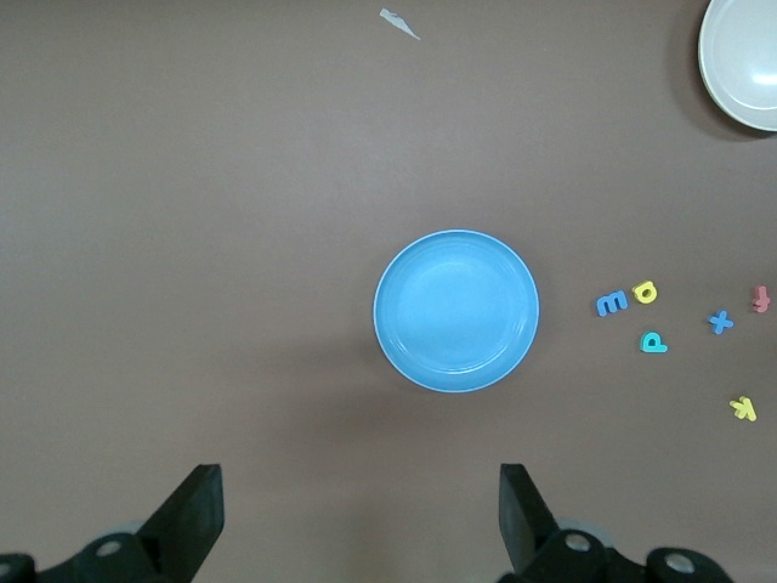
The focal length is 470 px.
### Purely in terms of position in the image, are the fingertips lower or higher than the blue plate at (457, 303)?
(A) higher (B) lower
B

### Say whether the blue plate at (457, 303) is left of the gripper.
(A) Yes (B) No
B

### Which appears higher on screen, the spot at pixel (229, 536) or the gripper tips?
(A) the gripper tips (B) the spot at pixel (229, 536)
A

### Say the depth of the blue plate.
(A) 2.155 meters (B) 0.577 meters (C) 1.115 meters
B

